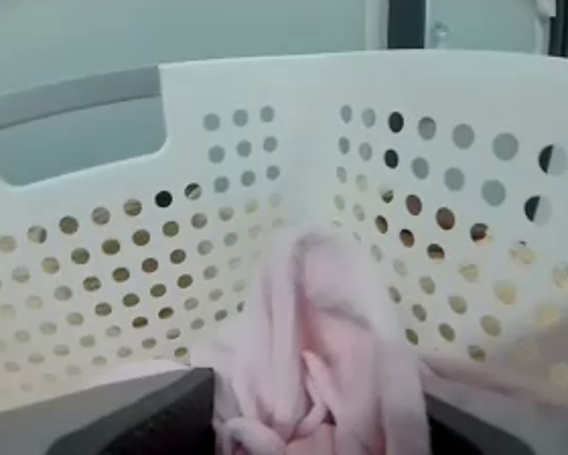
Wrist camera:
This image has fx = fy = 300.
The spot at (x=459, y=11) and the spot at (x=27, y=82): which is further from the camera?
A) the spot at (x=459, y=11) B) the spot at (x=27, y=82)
A

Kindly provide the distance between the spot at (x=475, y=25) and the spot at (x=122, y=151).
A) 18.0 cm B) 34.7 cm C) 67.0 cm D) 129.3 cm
D

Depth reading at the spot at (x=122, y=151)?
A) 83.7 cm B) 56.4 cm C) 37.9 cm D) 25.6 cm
A

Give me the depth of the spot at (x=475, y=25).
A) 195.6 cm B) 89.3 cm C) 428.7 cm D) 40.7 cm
B

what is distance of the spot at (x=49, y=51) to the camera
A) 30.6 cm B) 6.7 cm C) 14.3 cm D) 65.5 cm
D

